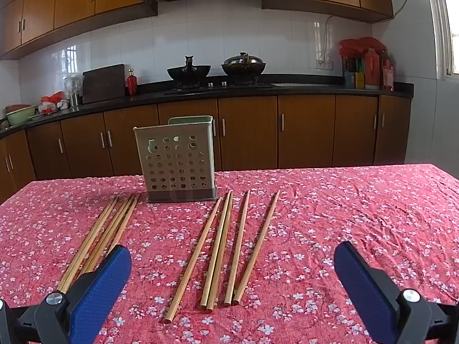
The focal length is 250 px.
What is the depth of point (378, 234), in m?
0.30
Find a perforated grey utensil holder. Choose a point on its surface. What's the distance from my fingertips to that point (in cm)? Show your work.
Where the fingertips would meet: at (235, 243), depth ≈ 12.9 cm
Perforated grey utensil holder: at (175, 151), depth ≈ 39.1 cm
Ahead = object depth - fingertip depth = 39.1 - 12.9 = 26.2 cm
Right of the fingertips ≈ -9.6 cm
Down from the fingertips ≈ -7.6 cm
Distance = √(ahead² + right² + down²) = √(26.2² + (-9.6)² + (-7.6)²) = 28.9 cm
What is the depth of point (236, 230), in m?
0.34
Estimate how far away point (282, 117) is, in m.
1.49
